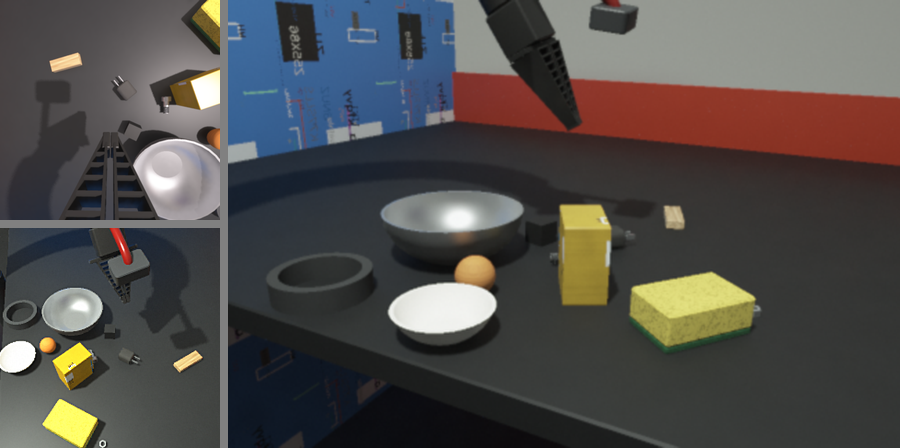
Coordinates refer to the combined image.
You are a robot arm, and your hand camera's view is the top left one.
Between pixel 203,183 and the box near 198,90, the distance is 19.9 centimetres.
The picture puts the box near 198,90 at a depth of 15.6 centimetres.
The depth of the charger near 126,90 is 22.5 centimetres.
